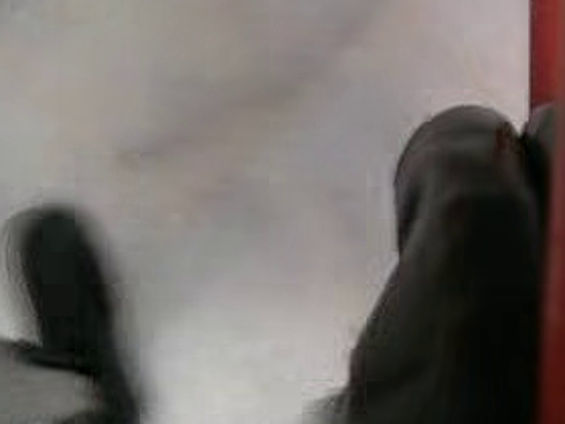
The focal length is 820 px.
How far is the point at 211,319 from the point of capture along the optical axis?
0.622 meters

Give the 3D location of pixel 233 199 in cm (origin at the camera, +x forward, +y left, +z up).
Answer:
(61.0, 3.4, 1.0)

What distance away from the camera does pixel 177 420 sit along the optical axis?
633 mm

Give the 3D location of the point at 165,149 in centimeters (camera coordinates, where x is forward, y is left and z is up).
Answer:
(61.5, 8.4, 4.7)

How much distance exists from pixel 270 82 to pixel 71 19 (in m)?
0.154

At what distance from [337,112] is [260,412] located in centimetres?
22.3

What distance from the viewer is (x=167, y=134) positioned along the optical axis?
0.614m

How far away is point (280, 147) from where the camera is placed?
1.968ft

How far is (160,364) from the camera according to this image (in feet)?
2.072

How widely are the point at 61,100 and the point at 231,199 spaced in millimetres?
145

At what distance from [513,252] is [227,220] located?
1.798 ft

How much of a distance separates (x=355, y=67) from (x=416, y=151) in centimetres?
49.8

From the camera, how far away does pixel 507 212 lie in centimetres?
6.9

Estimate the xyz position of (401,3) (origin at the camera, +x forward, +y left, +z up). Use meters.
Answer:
(0.574, -0.085, 0.149)

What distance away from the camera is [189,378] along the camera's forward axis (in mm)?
629

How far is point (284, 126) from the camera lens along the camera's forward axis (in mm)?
598

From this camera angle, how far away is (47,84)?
626 millimetres

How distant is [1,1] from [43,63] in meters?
0.057
